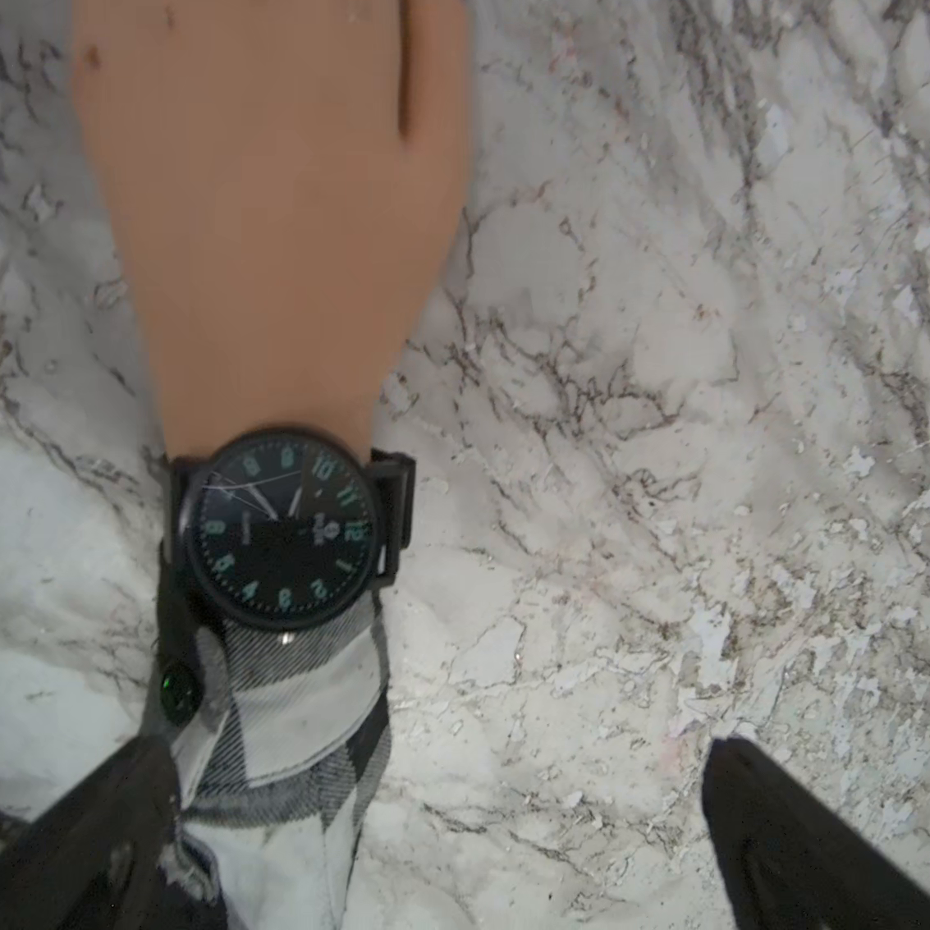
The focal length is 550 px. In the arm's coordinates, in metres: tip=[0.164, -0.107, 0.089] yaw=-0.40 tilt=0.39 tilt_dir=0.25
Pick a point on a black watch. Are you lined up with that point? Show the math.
Black watch: pixel (290, 521)
Where the gripper would land: (377, 626)
Gap right in the picture ≈ -0.018 m
Gap up in the picture ≈ 0.030 m
Picture right, in the arm's axes = (cos(yaw), sin(yaw)) = (cos(-0.40), sin(-0.40)) = (0.921, -0.389)
Picture up, in the arm's axes = (-sin(yaw), cos(yaw)) = (0.389, 0.921)
Move = gap right × picture right + gap up × picture up = -0.018 × (0.921, -0.389) + 0.030 × (0.389, 0.921) = (-0.005, 0.035) m
New position = tip + move = (0.164, -0.107) + (-0.005, 0.035) = (0.159, -0.072) m
Distance to move = √((-0.005)² + 0.035²) = 0.035 m
Lined up (within 0.02 m)? 0.035 ≥ 0.02, so no
